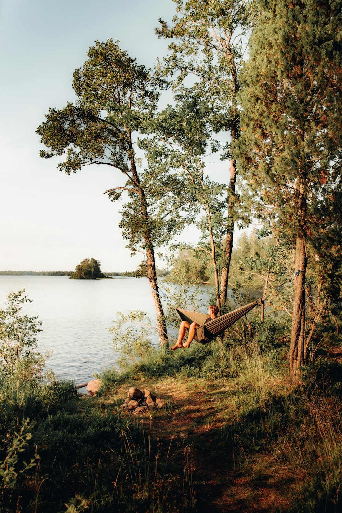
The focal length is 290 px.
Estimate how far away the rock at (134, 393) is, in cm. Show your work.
Edge pixels: (127, 393), (142, 393)
Real span: about 28.3 cm
Apparent span = 142 - 127 = 15 px
Distance = focal length * real span / apparent span = 290 * 28.3 / 15 = 547.1 cm
